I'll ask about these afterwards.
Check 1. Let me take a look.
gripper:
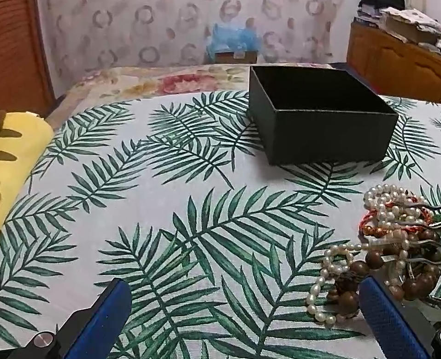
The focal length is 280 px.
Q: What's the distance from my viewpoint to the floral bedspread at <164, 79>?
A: Looks like 1.244 m.
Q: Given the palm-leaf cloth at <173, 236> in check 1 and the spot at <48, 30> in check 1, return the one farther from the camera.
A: That's the spot at <48, 30> in check 1.
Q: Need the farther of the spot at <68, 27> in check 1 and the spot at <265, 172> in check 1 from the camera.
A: My answer is the spot at <68, 27> in check 1.
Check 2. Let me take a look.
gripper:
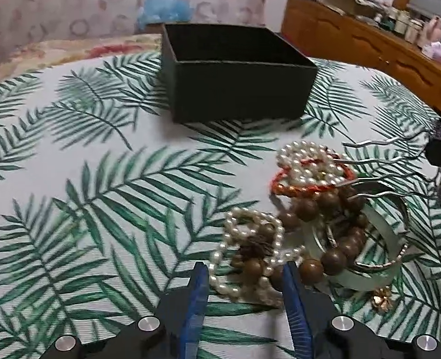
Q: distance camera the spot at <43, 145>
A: About 0.204 m.
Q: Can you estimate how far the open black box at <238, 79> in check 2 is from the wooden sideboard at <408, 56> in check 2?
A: Best guess: 1.430 m.
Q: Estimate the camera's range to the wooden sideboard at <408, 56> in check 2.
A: About 1.131 m from the camera.
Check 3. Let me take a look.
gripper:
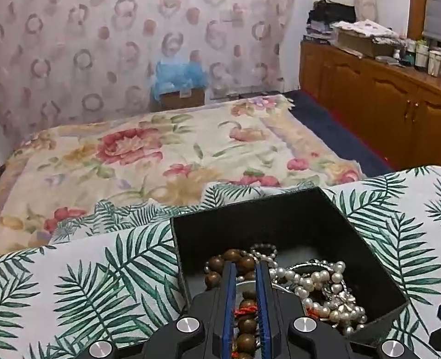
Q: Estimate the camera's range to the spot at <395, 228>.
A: Around 0.260 m.
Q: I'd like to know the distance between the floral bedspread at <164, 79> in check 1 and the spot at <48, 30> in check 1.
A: It's about 1.348 m.
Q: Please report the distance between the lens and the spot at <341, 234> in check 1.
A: 0.195 m, roughly.
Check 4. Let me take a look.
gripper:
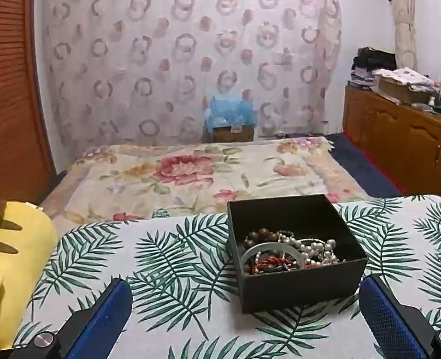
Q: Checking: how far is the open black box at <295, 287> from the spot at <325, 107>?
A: I get 2.265 m.
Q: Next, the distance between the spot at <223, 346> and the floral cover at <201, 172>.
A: Roughly 1.027 m in a straight line.
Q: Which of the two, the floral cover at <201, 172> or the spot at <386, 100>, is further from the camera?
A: It would be the spot at <386, 100>.
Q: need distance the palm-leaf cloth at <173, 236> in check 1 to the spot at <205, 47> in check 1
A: About 2.085 m, straight-line.
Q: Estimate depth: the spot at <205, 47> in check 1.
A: It's roughly 1.999 m from the lens.
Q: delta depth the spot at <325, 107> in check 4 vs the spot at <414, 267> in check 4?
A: The spot at <325, 107> in check 4 is farther by 1.948 m.
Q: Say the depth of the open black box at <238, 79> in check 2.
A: 0.219 m or so.
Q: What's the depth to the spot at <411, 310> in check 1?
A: Somewhere near 0.071 m.
